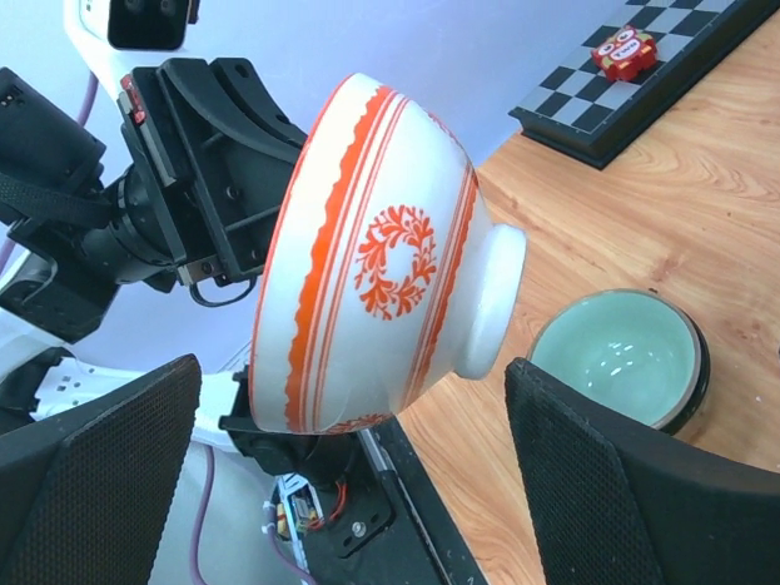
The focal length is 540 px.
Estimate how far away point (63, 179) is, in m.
0.272
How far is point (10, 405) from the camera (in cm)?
47.6
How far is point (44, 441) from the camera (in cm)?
8.6
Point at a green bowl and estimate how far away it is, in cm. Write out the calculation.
Position in the image: (622, 345)
Edge pixels: (562, 311), (703, 395)
Apparent size = √((703 − 562)² + (395 − 311)²) = 164 px
True size ≈ 11.7 cm
Depth = focal length × true size ÷ apparent size = 540 × 11.7 ÷ 164 = 38.5 cm
